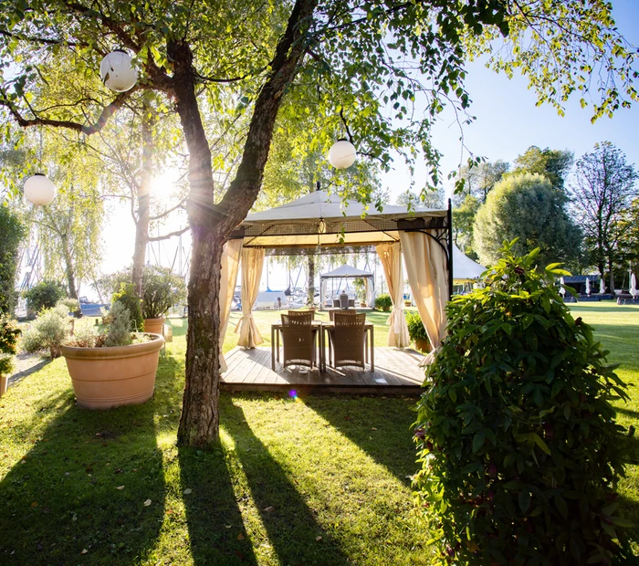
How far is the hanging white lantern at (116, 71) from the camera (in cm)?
242.4
